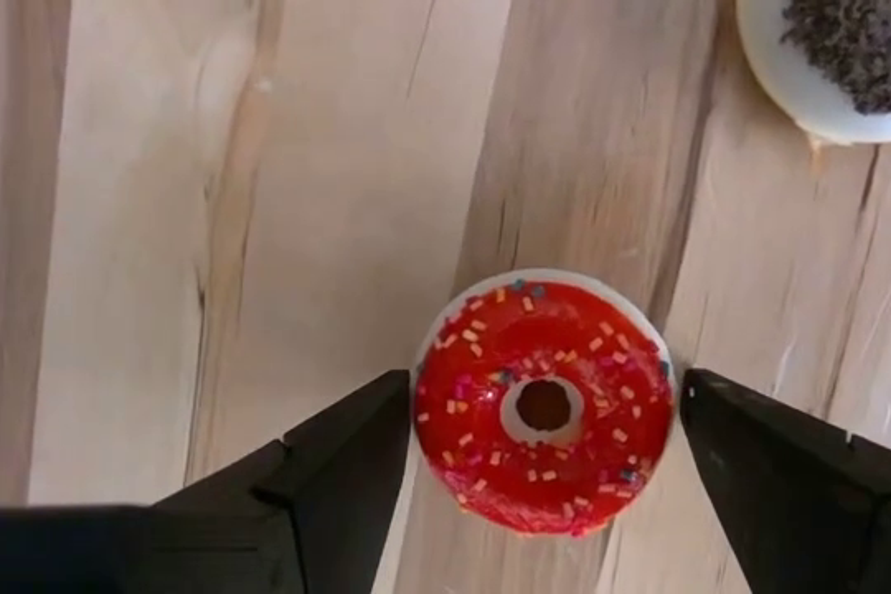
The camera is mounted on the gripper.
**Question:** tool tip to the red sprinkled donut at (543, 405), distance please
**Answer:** About 0.3 in.

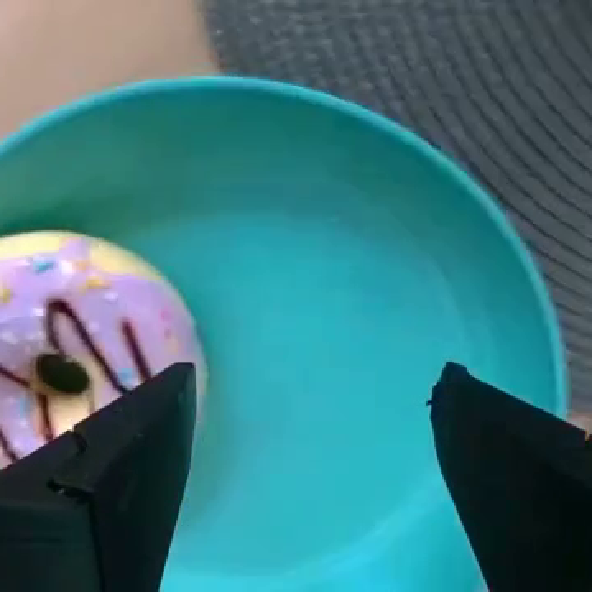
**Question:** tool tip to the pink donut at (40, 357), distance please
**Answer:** About 2.9 in.

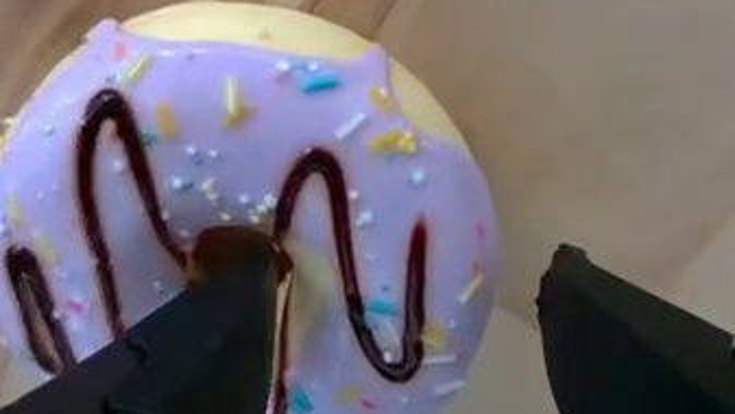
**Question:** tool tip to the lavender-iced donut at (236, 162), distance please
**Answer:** About 1.4 in.

